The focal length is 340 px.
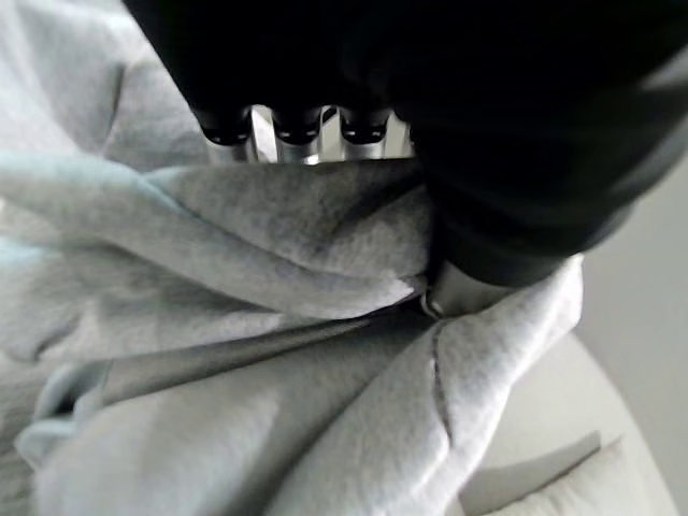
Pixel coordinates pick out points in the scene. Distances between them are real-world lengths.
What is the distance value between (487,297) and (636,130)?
1.91 inches

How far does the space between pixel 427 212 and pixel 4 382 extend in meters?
0.180

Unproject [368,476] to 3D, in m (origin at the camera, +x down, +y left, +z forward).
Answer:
(0.050, -0.004, 0.085)

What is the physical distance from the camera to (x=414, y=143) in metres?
0.072

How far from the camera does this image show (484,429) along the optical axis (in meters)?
0.085

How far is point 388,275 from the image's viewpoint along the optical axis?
0.087 m

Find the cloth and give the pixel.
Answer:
[269,323]

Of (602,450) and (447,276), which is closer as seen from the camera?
(447,276)

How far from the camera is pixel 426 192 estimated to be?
0.271 feet

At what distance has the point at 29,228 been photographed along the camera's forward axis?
0.074m

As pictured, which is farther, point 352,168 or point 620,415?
point 620,415

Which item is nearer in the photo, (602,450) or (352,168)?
(352,168)

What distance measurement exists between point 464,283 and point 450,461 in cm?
4.6

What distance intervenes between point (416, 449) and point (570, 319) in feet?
0.178

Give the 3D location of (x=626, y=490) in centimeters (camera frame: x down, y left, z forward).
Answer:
(33.0, -42.6, 51.7)

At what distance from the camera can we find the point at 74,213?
0.287 ft

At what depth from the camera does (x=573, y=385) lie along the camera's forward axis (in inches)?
22.88

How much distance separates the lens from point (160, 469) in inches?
3.76
